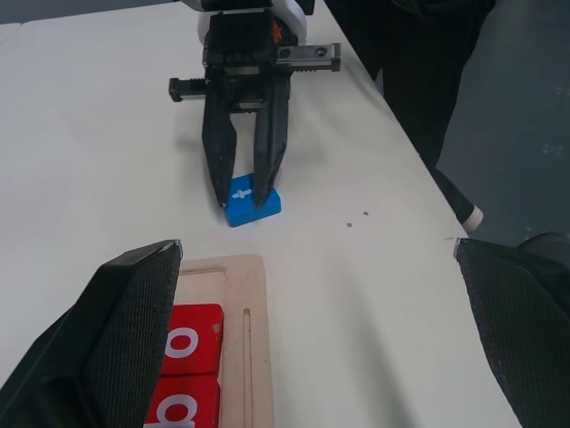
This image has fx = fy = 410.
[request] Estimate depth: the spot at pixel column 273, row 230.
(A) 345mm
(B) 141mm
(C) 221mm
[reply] C
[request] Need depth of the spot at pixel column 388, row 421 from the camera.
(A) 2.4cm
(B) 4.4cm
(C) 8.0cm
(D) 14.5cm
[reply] D
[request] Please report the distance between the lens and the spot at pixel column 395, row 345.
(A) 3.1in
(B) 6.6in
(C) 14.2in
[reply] B
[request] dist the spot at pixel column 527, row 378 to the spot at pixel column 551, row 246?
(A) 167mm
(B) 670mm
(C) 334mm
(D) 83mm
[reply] C
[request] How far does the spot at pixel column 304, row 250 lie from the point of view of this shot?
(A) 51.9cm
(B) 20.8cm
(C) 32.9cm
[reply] B
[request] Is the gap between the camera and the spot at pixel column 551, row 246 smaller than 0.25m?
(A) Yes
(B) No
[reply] B
